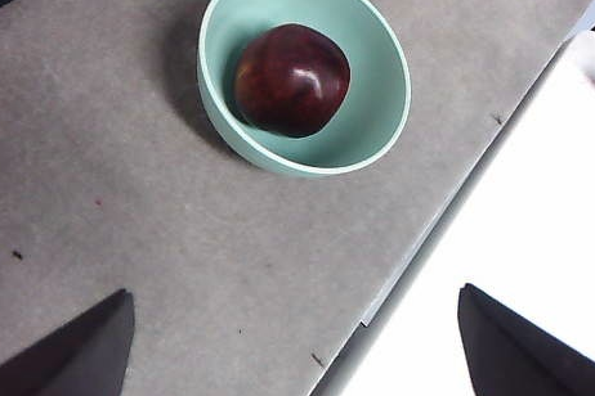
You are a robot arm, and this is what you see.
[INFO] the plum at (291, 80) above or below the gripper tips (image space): above
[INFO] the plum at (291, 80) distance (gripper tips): 186 millimeters
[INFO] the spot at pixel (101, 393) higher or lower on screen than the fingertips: lower
